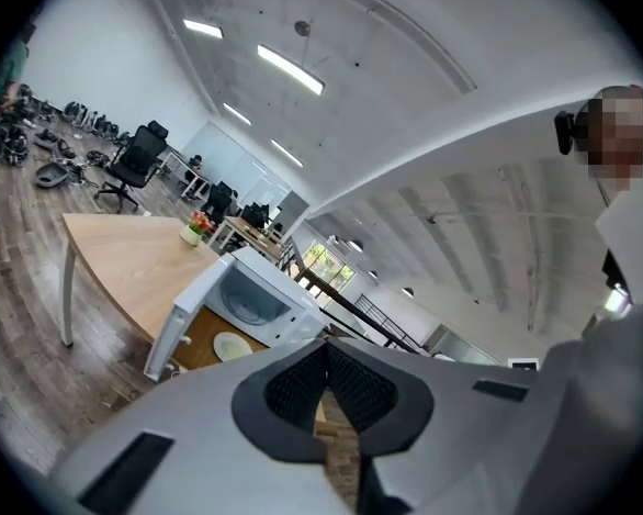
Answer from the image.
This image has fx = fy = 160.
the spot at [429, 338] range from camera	18.5 feet
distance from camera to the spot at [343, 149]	11.8 feet
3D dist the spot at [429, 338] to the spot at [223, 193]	26.7 feet
